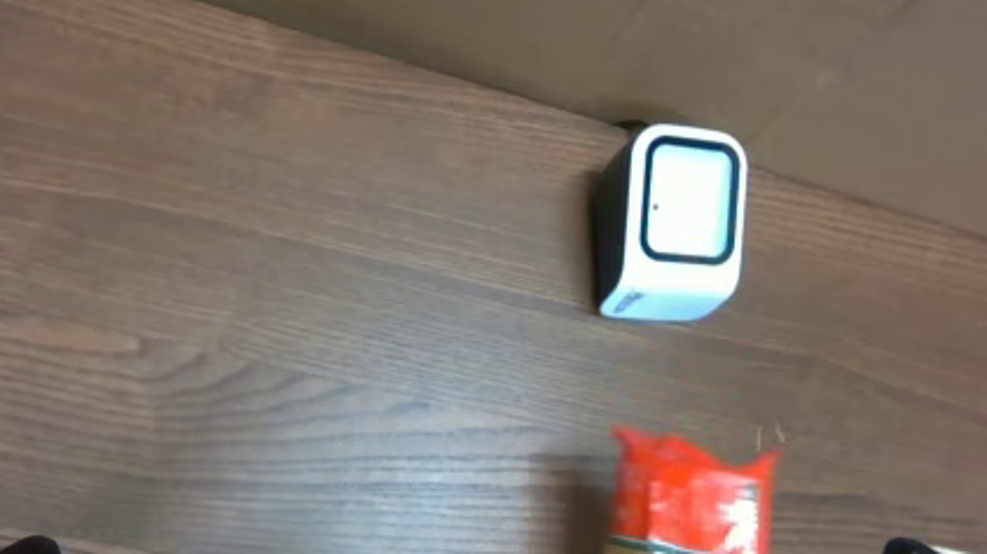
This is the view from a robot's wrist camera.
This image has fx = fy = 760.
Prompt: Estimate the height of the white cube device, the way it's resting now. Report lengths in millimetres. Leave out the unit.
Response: 91

